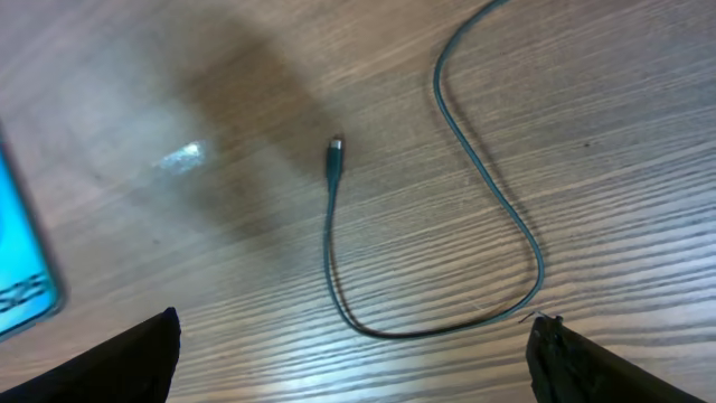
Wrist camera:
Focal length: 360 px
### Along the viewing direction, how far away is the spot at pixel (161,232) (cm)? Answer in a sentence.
Seen from the camera, the spot at pixel (161,232) lies at a depth of 33.3 cm.

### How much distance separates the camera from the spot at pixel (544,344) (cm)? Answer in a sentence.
Along the camera's viewing axis, the spot at pixel (544,344) is 8.8 cm out.

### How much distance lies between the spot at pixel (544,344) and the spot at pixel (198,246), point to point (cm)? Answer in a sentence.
The spot at pixel (544,344) and the spot at pixel (198,246) sit about 30.4 cm from each other.

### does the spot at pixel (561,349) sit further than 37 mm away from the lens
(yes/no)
yes

